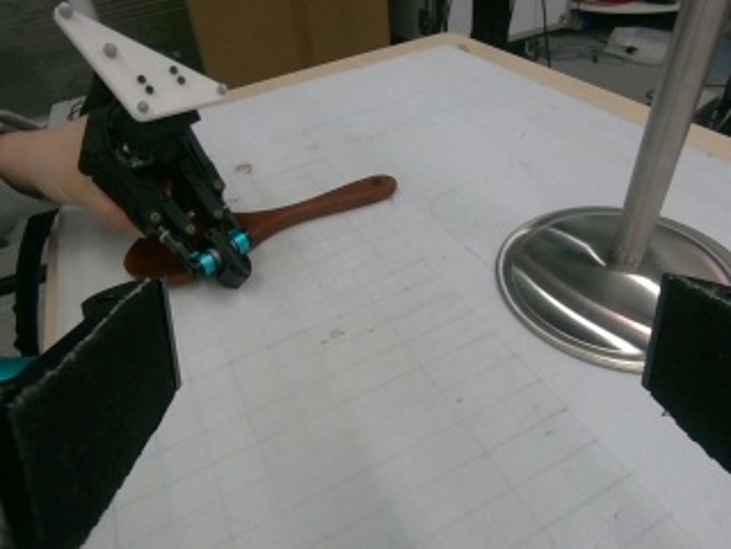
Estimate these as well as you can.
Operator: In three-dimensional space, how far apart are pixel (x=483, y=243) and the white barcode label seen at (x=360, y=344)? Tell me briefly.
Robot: I can't find the white barcode label in this picture.
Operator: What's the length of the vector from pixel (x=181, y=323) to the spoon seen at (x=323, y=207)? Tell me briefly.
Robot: 14.0 centimetres
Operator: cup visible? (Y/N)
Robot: N.
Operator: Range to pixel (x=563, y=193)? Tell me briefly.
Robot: That's 38.5 centimetres.
